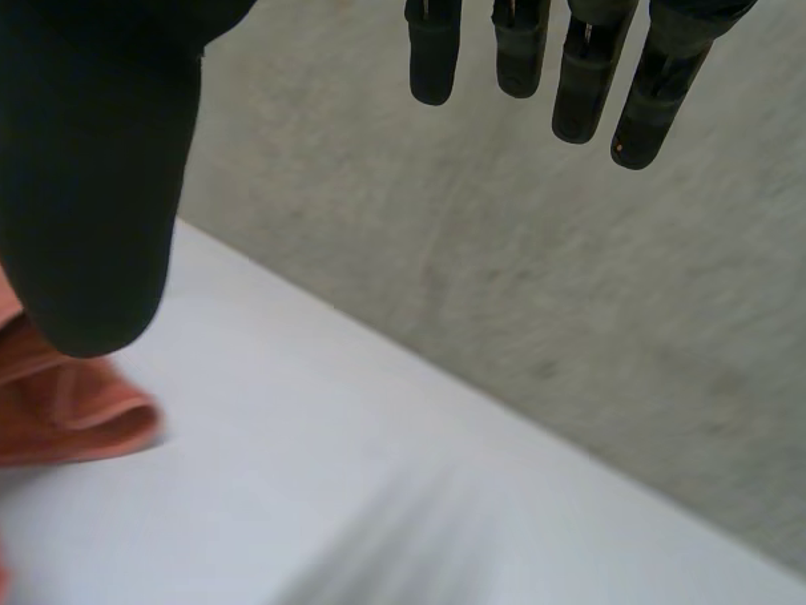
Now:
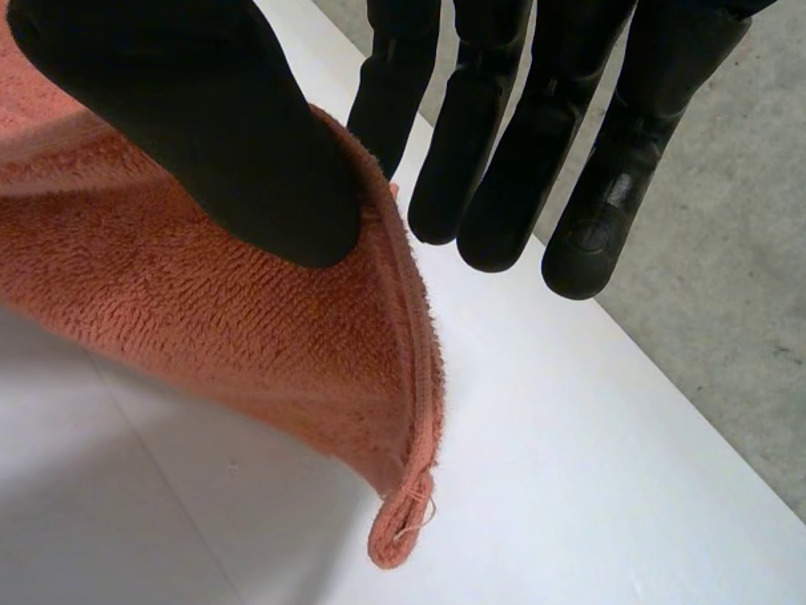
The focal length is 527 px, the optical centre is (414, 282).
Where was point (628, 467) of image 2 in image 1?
out of view
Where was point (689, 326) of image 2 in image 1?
[634, 430]
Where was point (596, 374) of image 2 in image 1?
[566, 521]
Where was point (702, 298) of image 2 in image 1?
[635, 403]
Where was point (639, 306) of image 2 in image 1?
[586, 426]
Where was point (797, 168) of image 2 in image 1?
[660, 278]
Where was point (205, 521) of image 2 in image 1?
out of view
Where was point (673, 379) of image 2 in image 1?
[641, 482]
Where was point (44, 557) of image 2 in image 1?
out of view
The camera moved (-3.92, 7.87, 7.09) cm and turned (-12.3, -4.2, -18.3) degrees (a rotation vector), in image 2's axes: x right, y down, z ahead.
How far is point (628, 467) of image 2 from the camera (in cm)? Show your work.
In image 1: out of view, so can't triangulate
Depth ≈ 37.2 cm
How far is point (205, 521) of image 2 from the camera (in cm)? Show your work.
In image 1: out of view, so can't triangulate
Depth ≈ 16.1 cm
